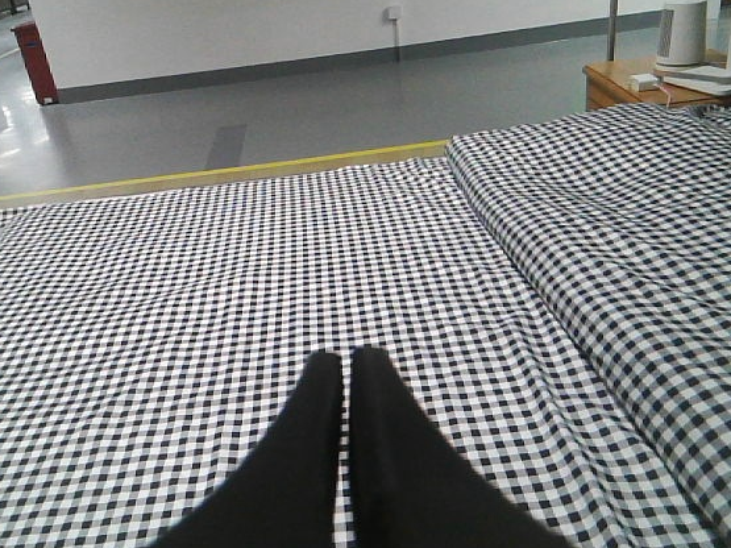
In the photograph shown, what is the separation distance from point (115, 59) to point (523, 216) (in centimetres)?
402.9

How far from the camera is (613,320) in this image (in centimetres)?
77.0

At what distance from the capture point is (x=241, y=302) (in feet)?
3.35

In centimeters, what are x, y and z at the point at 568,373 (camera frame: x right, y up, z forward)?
(24.0, -11.7, 79.7)

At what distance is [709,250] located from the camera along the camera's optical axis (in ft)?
2.81

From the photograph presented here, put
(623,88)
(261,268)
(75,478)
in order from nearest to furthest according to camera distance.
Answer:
(75,478) < (261,268) < (623,88)

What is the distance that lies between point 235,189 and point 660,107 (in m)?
0.92

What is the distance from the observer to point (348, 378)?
10.4 centimetres

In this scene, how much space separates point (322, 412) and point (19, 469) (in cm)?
79.4

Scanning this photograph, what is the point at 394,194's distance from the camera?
132.1cm

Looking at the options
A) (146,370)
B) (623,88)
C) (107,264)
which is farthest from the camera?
(623,88)

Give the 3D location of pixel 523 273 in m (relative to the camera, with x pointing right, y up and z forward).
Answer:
(0.235, 0.001, 0.985)

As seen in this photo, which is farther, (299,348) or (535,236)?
(535,236)

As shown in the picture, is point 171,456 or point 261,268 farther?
point 261,268

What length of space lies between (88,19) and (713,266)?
14.282ft

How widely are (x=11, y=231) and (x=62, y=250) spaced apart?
201 mm

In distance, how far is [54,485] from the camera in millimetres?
729

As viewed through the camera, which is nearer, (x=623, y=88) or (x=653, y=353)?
(x=653, y=353)

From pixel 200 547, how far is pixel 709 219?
3.264ft

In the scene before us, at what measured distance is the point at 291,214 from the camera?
129.9cm

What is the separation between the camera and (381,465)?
0.266 ft

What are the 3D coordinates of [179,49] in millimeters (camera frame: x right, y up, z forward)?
(-1255, 1517, 4307)

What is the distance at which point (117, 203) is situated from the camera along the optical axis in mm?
1446
